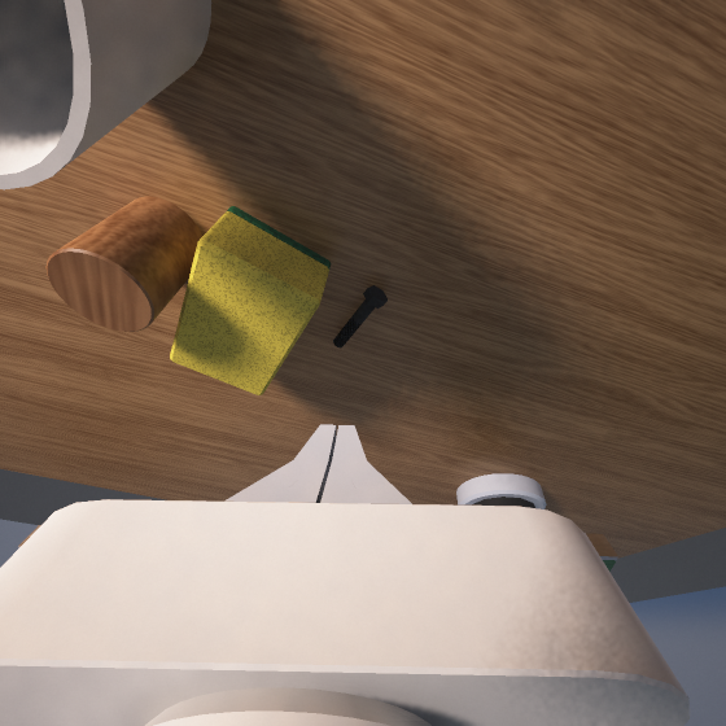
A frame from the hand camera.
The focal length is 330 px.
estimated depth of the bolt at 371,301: 0.187 meters
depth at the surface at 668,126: 0.132 meters
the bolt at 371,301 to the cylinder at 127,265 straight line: 0.113 meters
